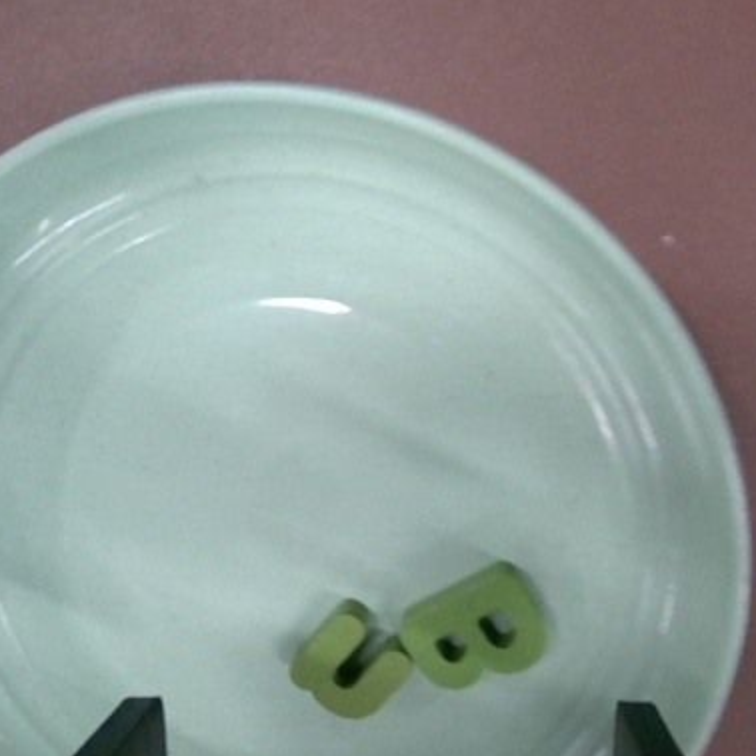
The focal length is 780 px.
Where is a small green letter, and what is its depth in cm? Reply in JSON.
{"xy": [475, 625], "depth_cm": 18.1}
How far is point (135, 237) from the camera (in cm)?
16.7
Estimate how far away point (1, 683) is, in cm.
19.2
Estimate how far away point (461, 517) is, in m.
0.183
